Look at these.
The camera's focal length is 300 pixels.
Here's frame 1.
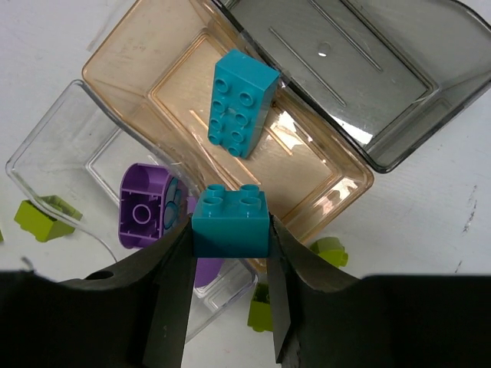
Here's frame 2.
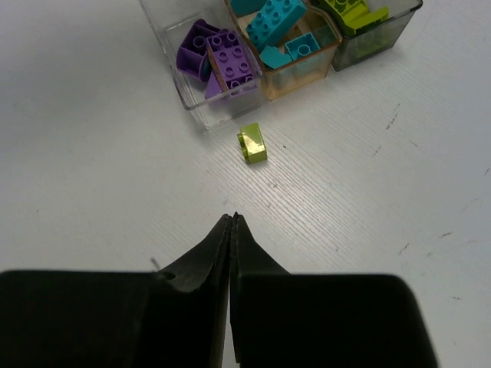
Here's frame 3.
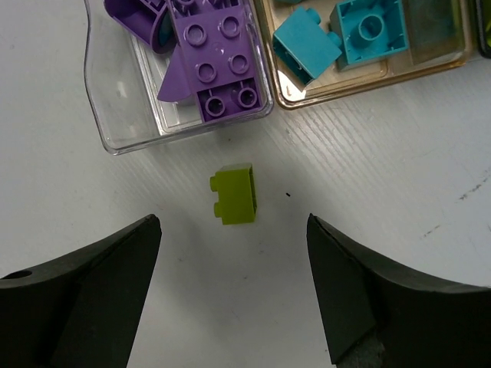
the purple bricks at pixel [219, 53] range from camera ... 136 millimeters
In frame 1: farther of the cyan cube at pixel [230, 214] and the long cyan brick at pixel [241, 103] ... The long cyan brick
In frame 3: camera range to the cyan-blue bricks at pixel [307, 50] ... 150 millimeters
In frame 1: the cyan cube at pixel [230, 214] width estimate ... 33 millimeters
